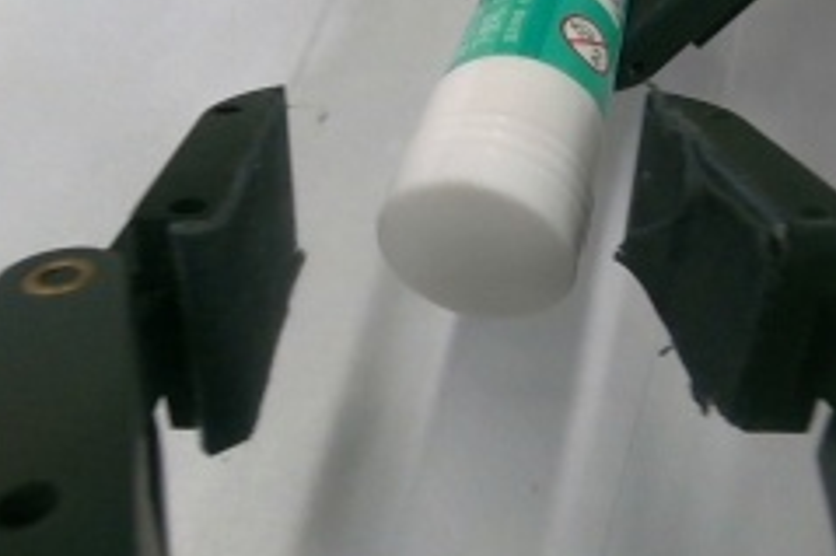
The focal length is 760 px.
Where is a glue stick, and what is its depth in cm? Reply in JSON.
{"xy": [505, 180], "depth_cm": 8.9}
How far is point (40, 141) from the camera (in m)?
0.166
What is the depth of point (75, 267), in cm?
7.6
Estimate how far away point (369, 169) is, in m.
0.166
